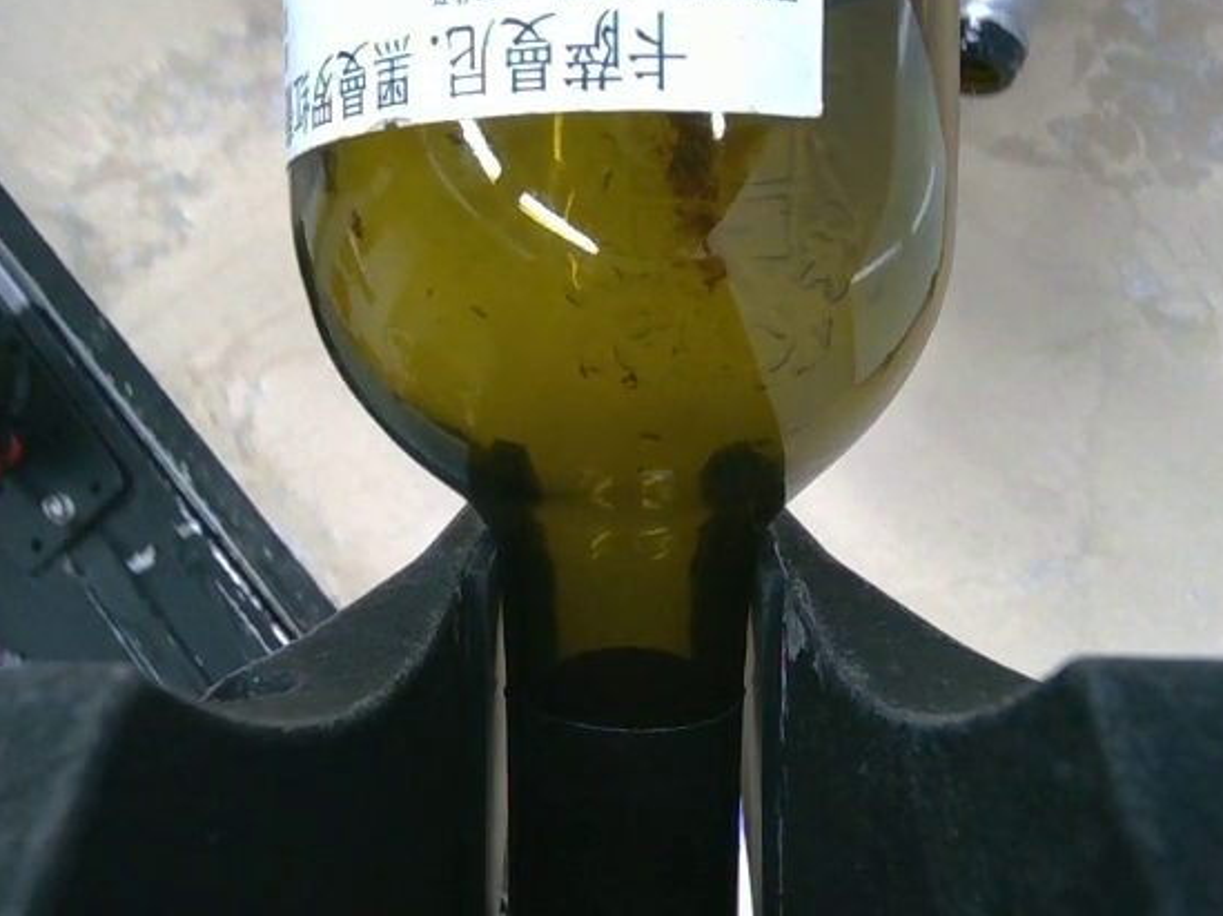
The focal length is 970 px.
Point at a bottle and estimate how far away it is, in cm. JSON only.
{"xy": [622, 41], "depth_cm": 7.8}
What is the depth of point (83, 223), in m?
0.532
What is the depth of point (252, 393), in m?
0.485
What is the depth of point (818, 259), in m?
0.085
